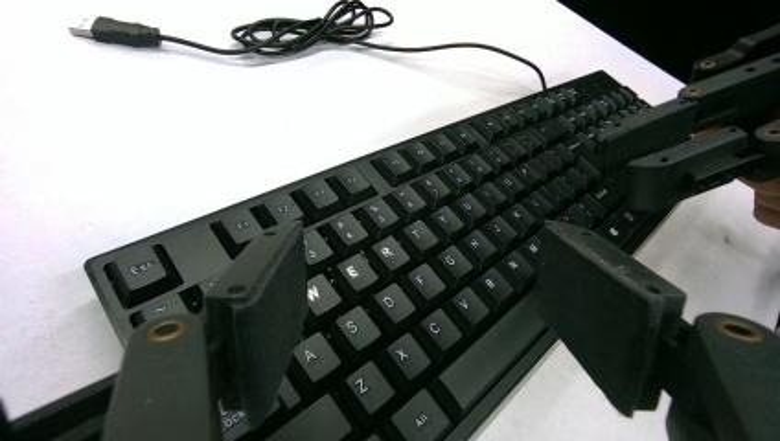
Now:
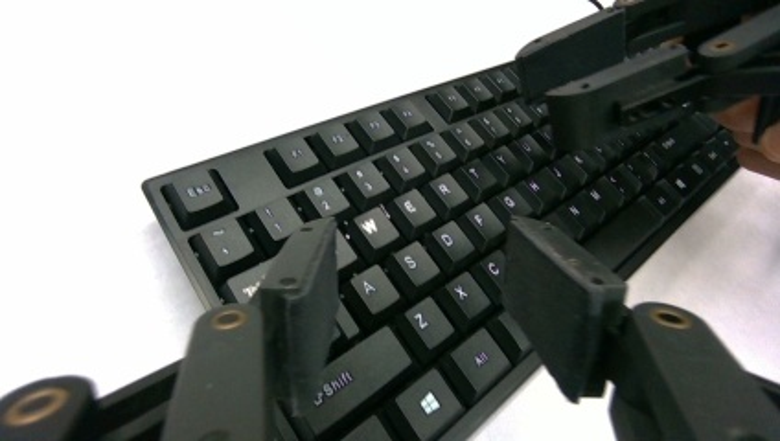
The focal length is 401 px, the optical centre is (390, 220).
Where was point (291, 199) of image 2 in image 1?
hidden
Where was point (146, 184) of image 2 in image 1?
[89, 263]
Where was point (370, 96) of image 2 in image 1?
[321, 161]
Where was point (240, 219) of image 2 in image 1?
[183, 294]
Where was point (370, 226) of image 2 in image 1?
[313, 294]
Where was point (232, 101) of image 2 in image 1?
[184, 173]
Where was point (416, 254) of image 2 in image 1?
[358, 318]
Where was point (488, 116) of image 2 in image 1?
[430, 178]
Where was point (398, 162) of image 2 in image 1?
[341, 228]
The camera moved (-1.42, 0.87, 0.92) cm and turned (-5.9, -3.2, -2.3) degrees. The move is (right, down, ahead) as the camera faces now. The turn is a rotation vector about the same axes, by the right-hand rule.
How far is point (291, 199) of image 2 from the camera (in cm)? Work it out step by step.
In image 1: hidden, so can't triangulate
Depth ~ 14.6 cm
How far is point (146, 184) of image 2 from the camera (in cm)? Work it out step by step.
In image 1: (89, 263)
Lens distortion: small
With the camera's turn undone = (89, 263) rotated by (5.9, 3.2, 2.3) degrees = (123, 210)
Disparity in y = 210 - 184 = 26 px
Pixels from centre = 210 - 220 = -10 px
Depth = (focal length * move down - pixels from centre * move ahead) / disparity = (401 * 0.87 - (-10) * 0.92) / 26 = (348.87 - (-9.2)) / 26 = 358.07 / 26 = 13.8 cm
